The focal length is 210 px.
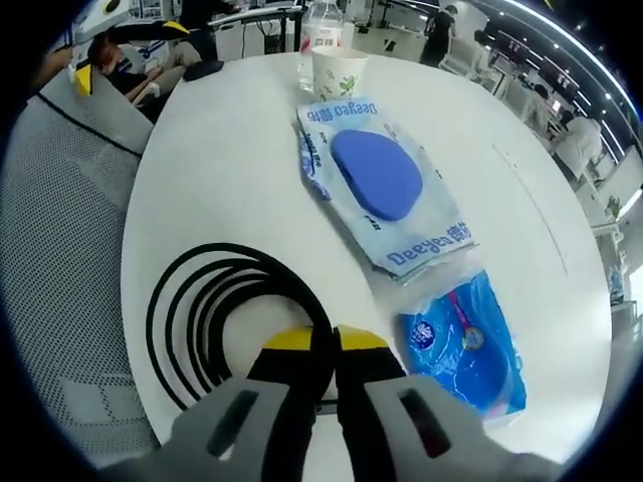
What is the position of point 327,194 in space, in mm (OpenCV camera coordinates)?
(1, -34, 168)

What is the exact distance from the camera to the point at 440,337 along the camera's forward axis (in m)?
0.117

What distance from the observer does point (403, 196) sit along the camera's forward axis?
174mm

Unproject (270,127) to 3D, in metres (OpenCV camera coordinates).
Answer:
(-0.064, -0.130, 0.221)

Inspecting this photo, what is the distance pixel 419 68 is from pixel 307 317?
29.17 inches

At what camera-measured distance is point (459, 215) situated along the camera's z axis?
0.551 feet

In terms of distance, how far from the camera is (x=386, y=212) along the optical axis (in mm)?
167

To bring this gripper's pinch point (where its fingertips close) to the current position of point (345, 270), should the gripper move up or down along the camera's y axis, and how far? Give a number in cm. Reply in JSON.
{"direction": "up", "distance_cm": 3.1}

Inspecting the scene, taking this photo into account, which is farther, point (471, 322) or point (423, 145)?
point (423, 145)

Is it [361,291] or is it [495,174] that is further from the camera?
[495,174]

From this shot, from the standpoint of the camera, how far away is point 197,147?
199mm

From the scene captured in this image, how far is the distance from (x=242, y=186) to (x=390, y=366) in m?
0.176

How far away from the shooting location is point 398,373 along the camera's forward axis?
2.69 inches

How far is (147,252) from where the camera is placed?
0.451 feet

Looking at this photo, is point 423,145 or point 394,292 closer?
point 394,292

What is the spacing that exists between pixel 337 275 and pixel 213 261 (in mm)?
92

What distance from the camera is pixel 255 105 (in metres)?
0.246

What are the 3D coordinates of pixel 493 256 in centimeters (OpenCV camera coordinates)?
(17.8, 2.1, 17.2)

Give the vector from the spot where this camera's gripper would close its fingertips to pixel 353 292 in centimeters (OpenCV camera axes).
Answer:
(0.8, -1.6, 1.7)

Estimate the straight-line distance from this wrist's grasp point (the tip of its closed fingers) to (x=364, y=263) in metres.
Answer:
0.048

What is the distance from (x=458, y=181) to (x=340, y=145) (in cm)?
15.0

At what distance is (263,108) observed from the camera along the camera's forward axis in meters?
0.242

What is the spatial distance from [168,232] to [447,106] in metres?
0.509

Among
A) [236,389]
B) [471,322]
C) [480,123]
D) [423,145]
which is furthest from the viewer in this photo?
[480,123]

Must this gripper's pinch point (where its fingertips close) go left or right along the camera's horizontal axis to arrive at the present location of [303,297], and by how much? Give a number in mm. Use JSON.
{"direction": "left", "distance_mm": 25}

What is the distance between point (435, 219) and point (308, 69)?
0.892ft

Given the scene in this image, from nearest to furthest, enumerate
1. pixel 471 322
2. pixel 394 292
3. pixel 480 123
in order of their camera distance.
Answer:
1. pixel 471 322
2. pixel 394 292
3. pixel 480 123
